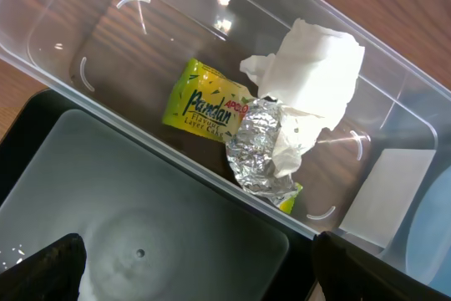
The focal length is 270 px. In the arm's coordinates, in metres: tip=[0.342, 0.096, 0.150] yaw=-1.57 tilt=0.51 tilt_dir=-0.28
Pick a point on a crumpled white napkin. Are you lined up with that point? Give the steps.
Crumpled white napkin: at (311, 58)
Where the gripper would land: (172, 193)
Error right in the picture ~ 0.088 m
Error up in the picture ~ 0.101 m
Picture right, in the arm's axes = (cos(yaw), sin(yaw)) = (cos(-1.57), sin(-1.57)) = (0.001, -1.000)
Picture up, in the arm's axes = (-sin(yaw), cos(yaw)) = (1.000, 0.001)
Move = error right * picture right + error up * picture up = 0.088 * (0.001, -1.000) + 0.101 * (1.000, 0.001) = (0.101, -0.088) m
Target = tip + move = (0.342, 0.096) + (0.101, -0.088) = (0.443, 0.008) m
Length of the move = sqrt(0.101**2 + (-0.088)**2) = 0.134 m
Lined up (within 0.02 m)? 0.134 >= 0.02, so no
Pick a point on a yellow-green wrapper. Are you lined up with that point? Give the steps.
Yellow-green wrapper: at (202, 99)
Where the gripper would land: (172, 193)
Error right in the picture ~ 0.021 m
Error up in the picture ~ 0.079 m
Picture right, in the arm's axes = (cos(yaw), sin(yaw)) = (cos(-1.57), sin(-1.57)) = (0.001, -1.000)
Picture up, in the arm's axes = (-sin(yaw), cos(yaw)) = (1.000, 0.001)
Move = error right * picture right + error up * picture up = 0.021 * (0.001, -1.000) + 0.079 * (1.000, 0.001) = (0.079, -0.021) m
Target = tip + move = (0.342, 0.096) + (0.079, -0.021) = (0.421, 0.075) m
Length of the move = sqrt(0.079**2 + (-0.021)**2) = 0.082 m
Lined up (within 0.02 m)? 0.082 >= 0.02, so no
